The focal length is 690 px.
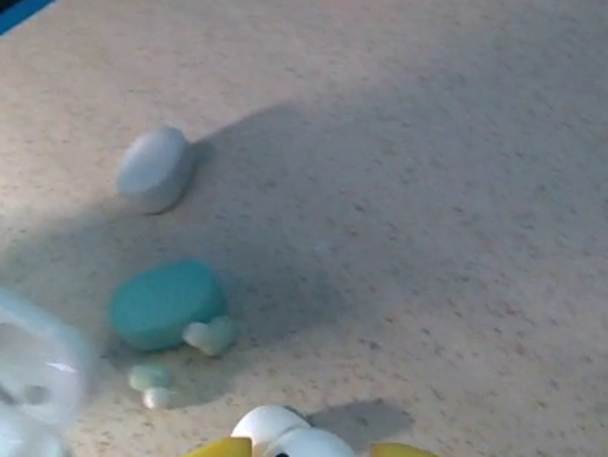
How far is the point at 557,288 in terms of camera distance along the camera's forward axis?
13.00 inches

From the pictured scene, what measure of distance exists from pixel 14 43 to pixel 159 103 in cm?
22.5

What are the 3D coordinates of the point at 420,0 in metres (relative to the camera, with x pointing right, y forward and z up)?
(0.087, 0.515, 0.171)

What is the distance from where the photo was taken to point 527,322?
32.4 cm

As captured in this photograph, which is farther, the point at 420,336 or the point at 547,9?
the point at 547,9

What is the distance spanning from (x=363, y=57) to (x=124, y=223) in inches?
7.95

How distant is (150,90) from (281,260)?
21.9 centimetres

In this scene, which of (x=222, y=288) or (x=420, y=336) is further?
(x=222, y=288)

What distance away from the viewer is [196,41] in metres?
0.562

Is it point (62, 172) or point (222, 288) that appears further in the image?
point (62, 172)

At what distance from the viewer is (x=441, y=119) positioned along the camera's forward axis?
42.7cm

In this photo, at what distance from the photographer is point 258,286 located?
38.0 centimetres

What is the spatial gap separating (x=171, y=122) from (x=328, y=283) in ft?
0.655

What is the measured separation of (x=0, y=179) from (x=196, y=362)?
25.1 cm

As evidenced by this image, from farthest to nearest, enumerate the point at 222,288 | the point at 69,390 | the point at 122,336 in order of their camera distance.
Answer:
the point at 222,288 > the point at 122,336 > the point at 69,390

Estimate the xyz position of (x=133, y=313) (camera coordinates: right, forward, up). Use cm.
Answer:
(-8.9, 35.8, -4.4)

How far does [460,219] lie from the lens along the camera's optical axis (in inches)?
14.68

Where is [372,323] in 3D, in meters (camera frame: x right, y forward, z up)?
(0.034, 0.345, -0.047)

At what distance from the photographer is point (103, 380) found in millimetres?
366

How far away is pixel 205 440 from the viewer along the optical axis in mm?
328

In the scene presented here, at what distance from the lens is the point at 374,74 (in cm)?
47.2

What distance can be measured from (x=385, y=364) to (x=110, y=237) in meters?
0.203

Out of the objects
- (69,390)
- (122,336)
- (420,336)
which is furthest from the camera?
(122,336)
